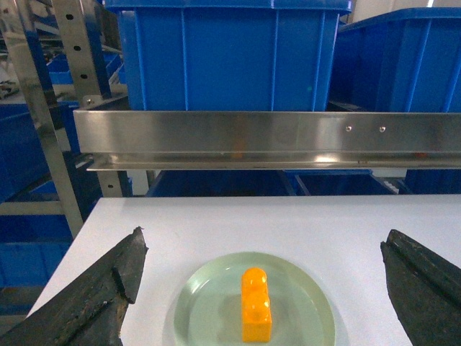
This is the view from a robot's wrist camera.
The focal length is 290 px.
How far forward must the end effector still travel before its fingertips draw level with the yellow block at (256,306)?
5 in
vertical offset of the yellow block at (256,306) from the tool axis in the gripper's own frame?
down by 8 in
